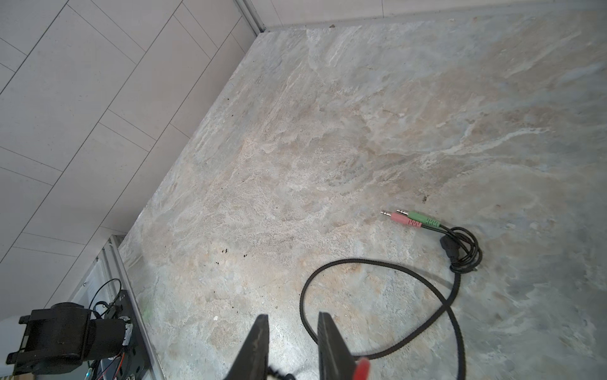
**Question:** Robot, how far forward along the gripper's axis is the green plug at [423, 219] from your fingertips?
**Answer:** 15.0 cm.

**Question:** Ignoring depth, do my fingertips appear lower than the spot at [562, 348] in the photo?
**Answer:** No.

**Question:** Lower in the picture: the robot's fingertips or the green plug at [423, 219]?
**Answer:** The robot's fingertips are lower in the picture.

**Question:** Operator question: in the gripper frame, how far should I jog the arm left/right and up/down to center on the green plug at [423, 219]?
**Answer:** Shift 15.5 cm to the right and 3.9 cm down.

